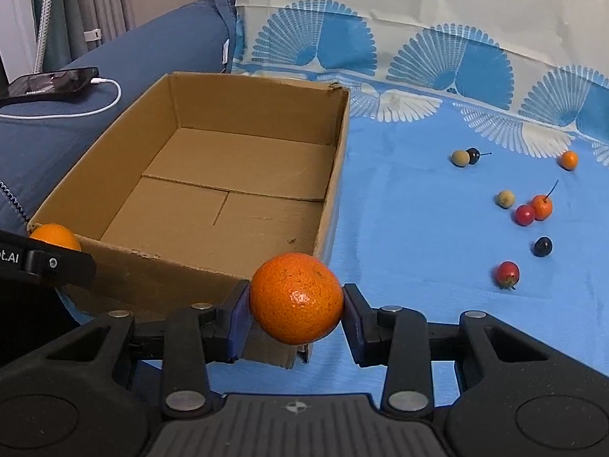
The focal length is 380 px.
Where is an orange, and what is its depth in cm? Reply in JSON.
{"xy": [296, 298], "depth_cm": 12.4}
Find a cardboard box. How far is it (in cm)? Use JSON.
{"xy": [218, 175], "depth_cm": 52.3}
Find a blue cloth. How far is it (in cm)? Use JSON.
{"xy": [29, 156], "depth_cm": 37.3}
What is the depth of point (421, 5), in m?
0.658
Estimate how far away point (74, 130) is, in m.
0.426
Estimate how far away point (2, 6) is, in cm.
78.9
